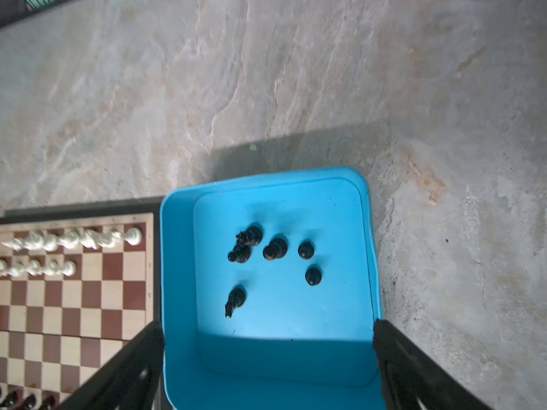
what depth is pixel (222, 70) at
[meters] Approx. 0.272 meters
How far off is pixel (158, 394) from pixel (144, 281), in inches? Approx. 4.5 inches
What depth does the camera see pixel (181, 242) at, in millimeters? Approx. 237 millimeters
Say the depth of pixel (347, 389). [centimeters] Approx. 21.5 centimeters
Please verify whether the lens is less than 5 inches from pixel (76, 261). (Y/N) N
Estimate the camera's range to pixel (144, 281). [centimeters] Approx. 26.1 centimeters
